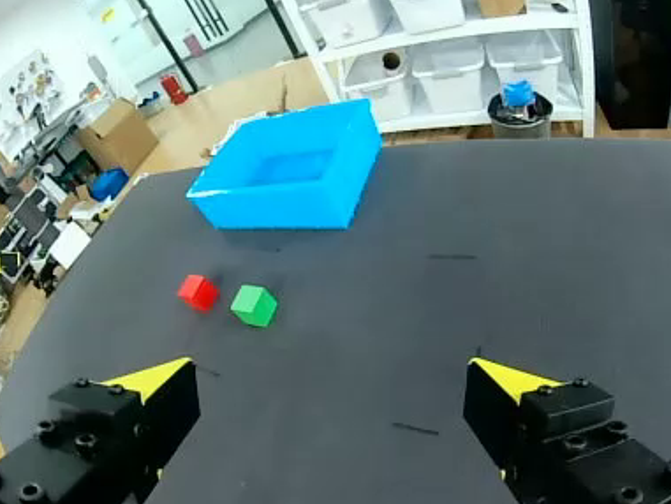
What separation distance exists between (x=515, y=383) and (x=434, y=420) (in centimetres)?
18.8

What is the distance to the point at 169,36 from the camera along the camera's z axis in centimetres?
353.5

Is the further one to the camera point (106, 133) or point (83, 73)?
point (83, 73)

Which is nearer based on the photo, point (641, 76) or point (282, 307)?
point (282, 307)

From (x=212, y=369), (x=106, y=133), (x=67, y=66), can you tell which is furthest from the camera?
(x=67, y=66)

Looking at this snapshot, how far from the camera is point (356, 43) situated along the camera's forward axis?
4.374 ft

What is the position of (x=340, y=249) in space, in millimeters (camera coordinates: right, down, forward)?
(6, -3, 399)

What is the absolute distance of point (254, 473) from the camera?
0.885 feet

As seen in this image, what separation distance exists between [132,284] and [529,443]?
0.58 metres

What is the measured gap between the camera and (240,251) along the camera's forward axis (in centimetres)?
46.6

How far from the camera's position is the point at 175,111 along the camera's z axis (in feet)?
12.49

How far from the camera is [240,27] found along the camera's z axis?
3.31 meters

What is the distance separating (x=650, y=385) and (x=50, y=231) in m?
3.17

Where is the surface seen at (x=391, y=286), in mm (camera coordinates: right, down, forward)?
(52, 32, 343)

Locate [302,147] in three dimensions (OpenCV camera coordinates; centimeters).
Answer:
(-5.1, -15.7, 54.4)

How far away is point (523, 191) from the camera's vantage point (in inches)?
13.70

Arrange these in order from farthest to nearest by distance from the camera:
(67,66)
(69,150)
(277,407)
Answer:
(67,66), (69,150), (277,407)

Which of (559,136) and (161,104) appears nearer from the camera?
(559,136)

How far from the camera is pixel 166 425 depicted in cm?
8.7

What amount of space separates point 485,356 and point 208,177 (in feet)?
1.39

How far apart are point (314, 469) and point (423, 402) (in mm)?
100

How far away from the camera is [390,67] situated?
1358mm

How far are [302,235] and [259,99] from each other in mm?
2799
